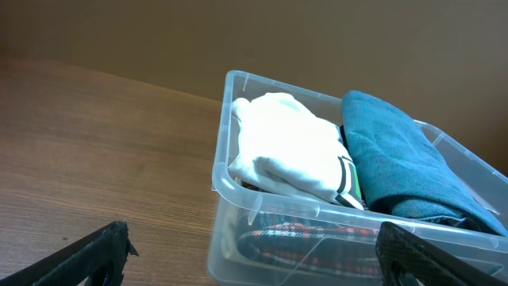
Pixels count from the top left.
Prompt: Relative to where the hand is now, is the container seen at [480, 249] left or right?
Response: right

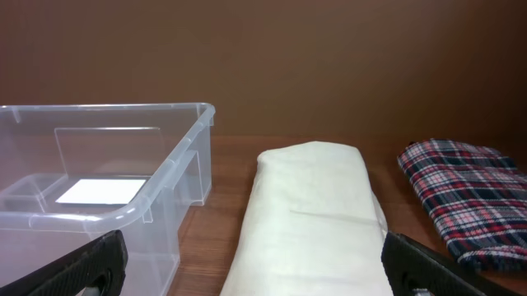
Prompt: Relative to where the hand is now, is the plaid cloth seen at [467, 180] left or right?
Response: right

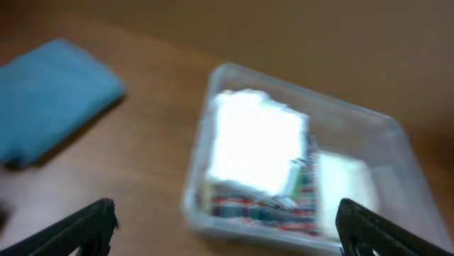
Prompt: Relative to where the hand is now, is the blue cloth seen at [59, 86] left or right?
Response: left

